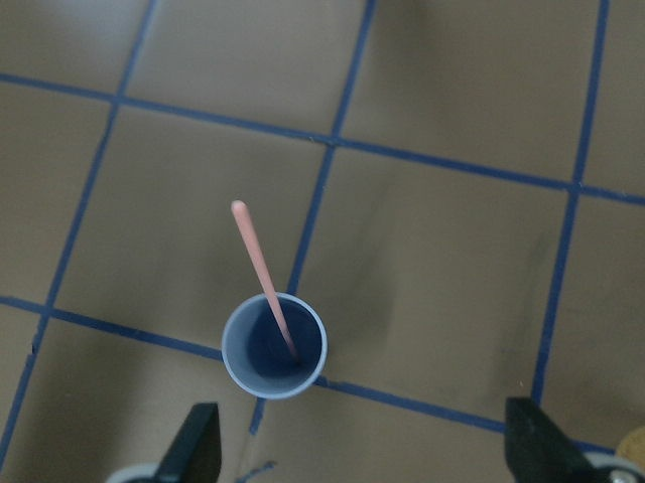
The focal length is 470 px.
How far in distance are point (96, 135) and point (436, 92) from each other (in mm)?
344

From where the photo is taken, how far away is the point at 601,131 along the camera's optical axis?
0.435 metres

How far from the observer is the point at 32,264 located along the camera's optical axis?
0.476m

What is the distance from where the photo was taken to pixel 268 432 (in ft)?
1.462

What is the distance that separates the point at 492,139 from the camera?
44.3 centimetres

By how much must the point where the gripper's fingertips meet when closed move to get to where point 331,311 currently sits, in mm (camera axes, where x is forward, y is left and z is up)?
(287, 6, -9)

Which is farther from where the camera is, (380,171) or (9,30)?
(9,30)

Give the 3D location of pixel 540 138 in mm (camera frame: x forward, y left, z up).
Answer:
(439, -203, 97)

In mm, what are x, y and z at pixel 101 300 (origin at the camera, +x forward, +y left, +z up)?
(468, 223, -59)

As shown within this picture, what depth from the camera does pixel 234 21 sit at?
474 millimetres

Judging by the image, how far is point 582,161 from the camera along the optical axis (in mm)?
435

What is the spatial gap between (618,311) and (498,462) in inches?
6.91

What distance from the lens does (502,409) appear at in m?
0.428

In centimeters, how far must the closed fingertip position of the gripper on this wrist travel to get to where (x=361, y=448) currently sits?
30.9

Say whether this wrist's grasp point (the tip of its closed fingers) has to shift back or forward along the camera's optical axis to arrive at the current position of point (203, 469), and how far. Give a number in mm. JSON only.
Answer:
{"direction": "back", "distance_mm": 34}

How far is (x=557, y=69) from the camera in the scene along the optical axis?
0.442m

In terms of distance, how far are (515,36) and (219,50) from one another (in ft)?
0.952

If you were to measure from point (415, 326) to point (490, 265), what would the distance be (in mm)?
90

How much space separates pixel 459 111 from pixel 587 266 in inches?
7.33

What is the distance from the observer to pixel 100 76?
0.482m

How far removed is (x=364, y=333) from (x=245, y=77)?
0.912ft

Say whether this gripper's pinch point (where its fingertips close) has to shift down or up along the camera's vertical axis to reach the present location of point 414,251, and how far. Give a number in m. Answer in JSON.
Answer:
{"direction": "up", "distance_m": 0.049}

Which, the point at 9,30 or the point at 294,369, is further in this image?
the point at 9,30

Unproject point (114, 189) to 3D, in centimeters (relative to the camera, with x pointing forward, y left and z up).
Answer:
(47.3, 21.2, 5.3)
